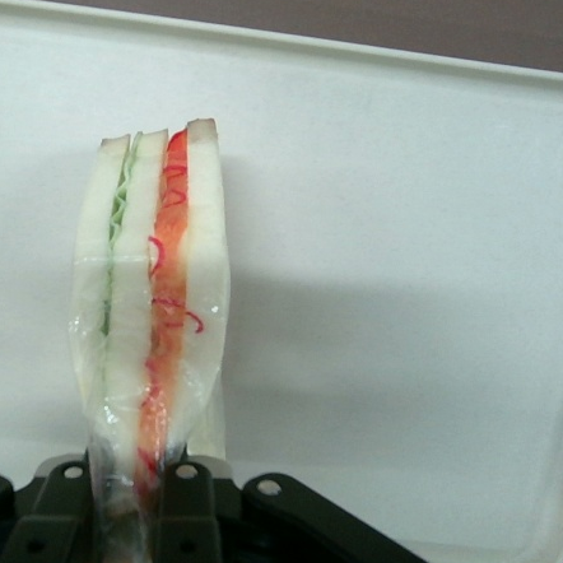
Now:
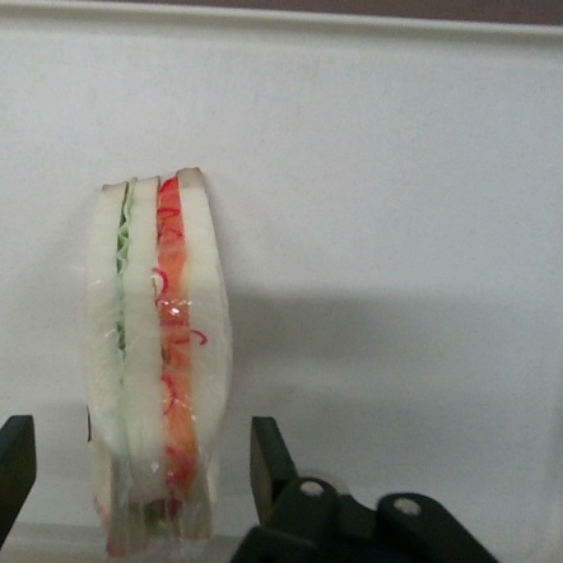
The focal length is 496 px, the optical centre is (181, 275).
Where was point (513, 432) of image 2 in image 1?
[516, 440]
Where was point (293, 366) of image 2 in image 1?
[321, 369]
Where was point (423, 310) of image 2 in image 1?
[445, 324]
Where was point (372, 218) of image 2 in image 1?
[405, 237]
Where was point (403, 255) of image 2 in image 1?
[430, 273]
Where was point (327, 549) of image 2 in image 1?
on the gripper
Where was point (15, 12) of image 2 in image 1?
[86, 19]
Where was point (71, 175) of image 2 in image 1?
hidden
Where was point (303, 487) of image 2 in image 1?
on the gripper
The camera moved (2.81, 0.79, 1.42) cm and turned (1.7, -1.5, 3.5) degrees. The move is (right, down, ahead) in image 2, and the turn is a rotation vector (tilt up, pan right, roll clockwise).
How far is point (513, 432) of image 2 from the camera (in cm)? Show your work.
In image 1: (516, 440)
Lens distortion: small
With the camera's turn undone = (516, 440) rotated by (-1.7, 1.5, -3.5) degrees = (549, 438)
Parallax in x = 549 - 513 = 36 px
Pixels from centre = 549 - 181 = 368 px
Depth = (focal length * move right - pixels from centre * move ahead) / parallax = (496 * 2.81 - 368 * 1.42) / 36 = (1393.76 - 522.56) / 36 = 871.2 / 36 = 24.2 cm
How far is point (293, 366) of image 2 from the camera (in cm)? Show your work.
In image 1: (321, 369)
Lens distortion: small
With the camera's turn undone = (321, 369) rotated by (-1.7, 1.5, -3.5) degrees = (342, 376)
Parallax in x = 342 - 293 = 49 px
Pixels from centre = 342 - 181 = 161 px
Depth = (focal length * move right - pixels from centre * move ahead) / parallax = (496 * 2.81 - 161 * 1.42) / 49 = (1393.76 - 228.62) / 49 = 1165.14 / 49 = 23.8 cm
